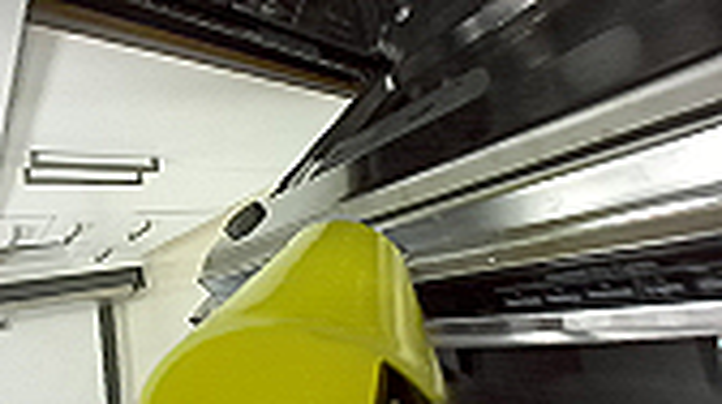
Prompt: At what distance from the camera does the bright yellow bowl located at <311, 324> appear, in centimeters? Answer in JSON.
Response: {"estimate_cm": 8.5}

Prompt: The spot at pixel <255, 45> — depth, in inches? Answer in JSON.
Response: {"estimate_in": 25.6}

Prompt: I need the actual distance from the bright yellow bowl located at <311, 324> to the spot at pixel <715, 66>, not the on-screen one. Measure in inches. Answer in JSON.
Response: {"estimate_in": 6.2}

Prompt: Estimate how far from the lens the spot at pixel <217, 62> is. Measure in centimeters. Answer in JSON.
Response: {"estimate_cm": 61.4}

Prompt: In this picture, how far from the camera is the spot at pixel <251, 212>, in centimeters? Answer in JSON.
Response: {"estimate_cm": 40.3}

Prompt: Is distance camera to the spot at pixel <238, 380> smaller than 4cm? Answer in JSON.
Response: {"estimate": false}

